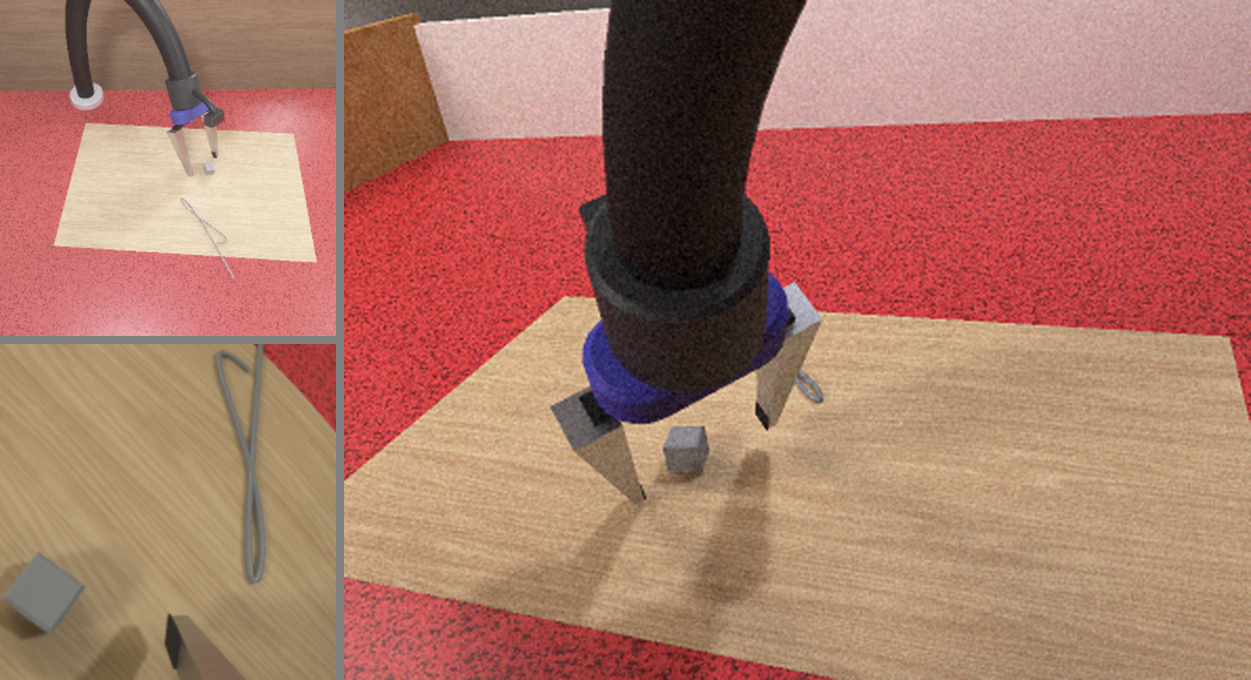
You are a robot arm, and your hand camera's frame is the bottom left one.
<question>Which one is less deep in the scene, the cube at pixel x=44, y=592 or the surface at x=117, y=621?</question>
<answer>the cube at pixel x=44, y=592</answer>
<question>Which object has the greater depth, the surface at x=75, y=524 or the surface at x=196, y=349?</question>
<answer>the surface at x=196, y=349</answer>
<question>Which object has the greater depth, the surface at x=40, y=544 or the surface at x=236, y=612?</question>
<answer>the surface at x=236, y=612</answer>
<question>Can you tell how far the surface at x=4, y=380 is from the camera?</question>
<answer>6.6 inches</answer>
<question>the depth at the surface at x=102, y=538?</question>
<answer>6.3 inches</answer>
